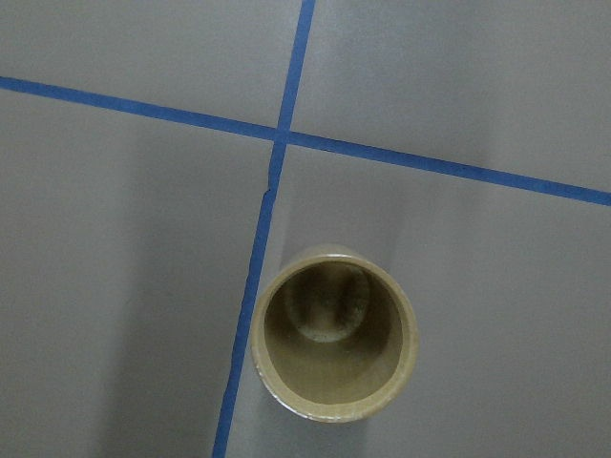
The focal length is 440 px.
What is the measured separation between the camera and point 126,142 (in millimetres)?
343

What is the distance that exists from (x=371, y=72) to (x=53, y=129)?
25.1 cm

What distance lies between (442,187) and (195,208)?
0.629 feet

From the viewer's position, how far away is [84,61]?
342 millimetres

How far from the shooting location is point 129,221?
344mm

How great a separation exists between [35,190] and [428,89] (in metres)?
0.31

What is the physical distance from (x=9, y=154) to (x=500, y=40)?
39.1cm

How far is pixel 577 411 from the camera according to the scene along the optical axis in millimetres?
340

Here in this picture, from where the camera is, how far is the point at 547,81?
33.7 centimetres

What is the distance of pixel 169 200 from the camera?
343 mm

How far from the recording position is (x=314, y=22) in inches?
13.37

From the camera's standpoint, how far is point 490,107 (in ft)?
1.11

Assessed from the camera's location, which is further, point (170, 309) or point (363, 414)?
point (170, 309)

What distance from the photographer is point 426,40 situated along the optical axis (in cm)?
33.8

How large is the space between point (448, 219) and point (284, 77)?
0.17m

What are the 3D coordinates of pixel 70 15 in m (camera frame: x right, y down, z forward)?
(-0.184, -0.165, 0.342)

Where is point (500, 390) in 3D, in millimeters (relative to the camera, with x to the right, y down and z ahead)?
(150, 126, 341)

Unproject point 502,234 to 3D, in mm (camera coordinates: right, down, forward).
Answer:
(151, 5, 339)

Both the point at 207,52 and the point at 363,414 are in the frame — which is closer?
the point at 363,414

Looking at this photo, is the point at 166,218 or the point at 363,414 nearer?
the point at 363,414

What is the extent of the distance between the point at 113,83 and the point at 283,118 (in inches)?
5.31
